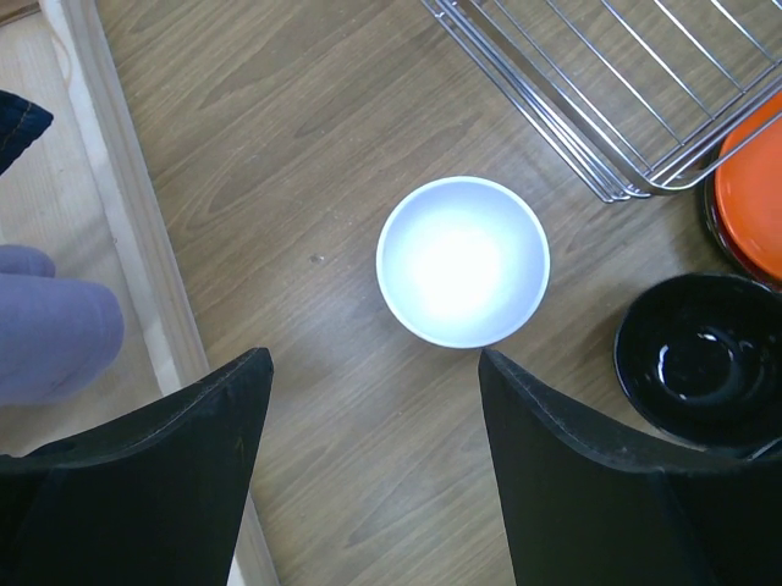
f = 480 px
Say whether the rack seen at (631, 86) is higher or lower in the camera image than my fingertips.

Higher

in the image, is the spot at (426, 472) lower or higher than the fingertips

Lower

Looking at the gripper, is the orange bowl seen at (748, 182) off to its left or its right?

right

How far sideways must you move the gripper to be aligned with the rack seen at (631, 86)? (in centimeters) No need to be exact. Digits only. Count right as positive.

+20

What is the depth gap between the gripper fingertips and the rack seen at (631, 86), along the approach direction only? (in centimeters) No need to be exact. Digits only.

29

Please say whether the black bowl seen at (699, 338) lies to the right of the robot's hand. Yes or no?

Yes

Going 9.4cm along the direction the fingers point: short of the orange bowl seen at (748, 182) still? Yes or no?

Yes

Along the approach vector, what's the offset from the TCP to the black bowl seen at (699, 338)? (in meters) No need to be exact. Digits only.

0.12

